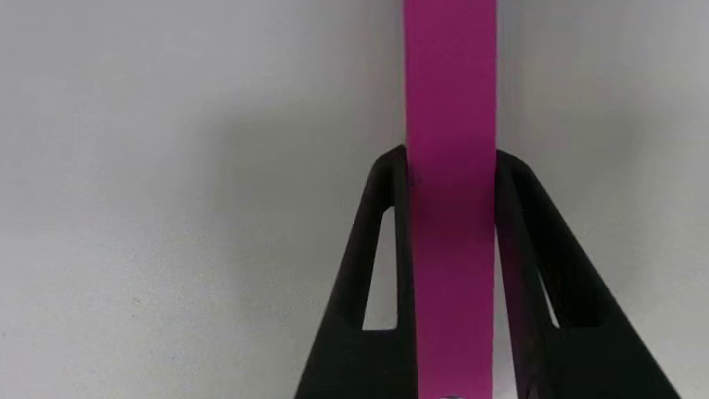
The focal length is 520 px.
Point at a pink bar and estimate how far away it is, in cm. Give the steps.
Location: (450, 145)
Endpoints: (407, 161), (494, 161)
Apparent size = 494 - 407 = 87 px
Actual size: about 1.9 cm
Distance from the camera = focal length * actual size / apparent size = 520 * 1.9 / 87 = 11.4 cm
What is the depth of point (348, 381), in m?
0.071
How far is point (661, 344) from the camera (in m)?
0.139
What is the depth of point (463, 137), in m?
0.110
